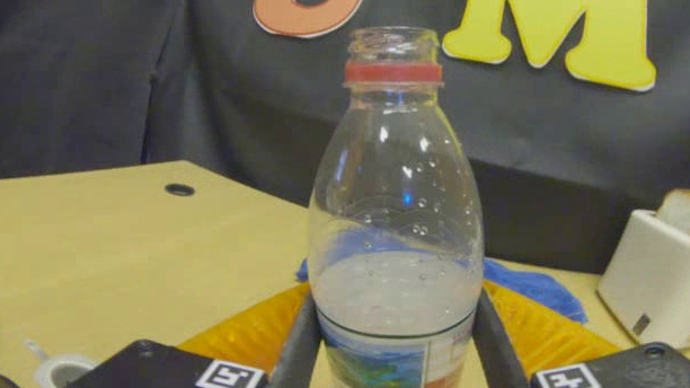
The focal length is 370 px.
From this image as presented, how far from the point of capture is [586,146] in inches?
18.05

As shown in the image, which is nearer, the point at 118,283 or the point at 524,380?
the point at 524,380

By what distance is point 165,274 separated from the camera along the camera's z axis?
38.6cm

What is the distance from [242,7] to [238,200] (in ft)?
1.732

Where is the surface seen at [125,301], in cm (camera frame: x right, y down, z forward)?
(-23.1, 14.0, 31.5)

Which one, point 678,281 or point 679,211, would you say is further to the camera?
point 679,211

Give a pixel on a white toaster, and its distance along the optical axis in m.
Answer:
(677, 280), 0.271 m

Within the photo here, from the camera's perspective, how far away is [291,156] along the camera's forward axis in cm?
71.7

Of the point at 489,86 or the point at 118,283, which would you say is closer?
the point at 118,283

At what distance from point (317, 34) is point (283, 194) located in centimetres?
37.5

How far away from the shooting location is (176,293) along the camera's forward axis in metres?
0.357

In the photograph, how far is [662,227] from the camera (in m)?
0.332

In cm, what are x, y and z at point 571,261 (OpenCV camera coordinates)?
(37.4, 15.0, 52.7)

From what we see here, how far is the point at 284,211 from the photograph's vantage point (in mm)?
662

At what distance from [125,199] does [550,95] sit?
0.722 m

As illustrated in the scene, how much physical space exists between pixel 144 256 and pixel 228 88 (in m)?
0.520

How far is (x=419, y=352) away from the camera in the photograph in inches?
4.50

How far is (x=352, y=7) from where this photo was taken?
0.618m

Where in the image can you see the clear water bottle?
(396,240)
